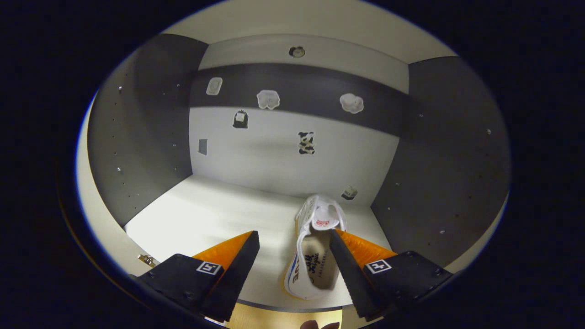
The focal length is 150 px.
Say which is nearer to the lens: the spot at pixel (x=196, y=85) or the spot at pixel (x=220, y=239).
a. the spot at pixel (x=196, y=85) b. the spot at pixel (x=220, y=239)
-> b.
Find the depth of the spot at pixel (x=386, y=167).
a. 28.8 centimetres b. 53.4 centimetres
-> a.
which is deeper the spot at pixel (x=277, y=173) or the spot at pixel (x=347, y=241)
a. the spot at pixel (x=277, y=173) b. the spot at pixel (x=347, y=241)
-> a.
